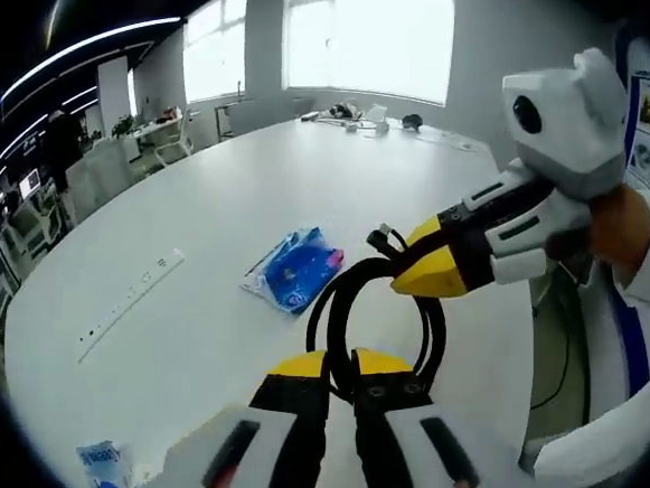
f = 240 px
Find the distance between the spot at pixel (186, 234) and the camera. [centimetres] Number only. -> 42.0
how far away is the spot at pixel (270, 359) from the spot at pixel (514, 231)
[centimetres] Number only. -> 25.8
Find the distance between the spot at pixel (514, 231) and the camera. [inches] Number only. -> 3.8
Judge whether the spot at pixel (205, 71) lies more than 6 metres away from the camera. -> No
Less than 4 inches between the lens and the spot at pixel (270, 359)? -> No
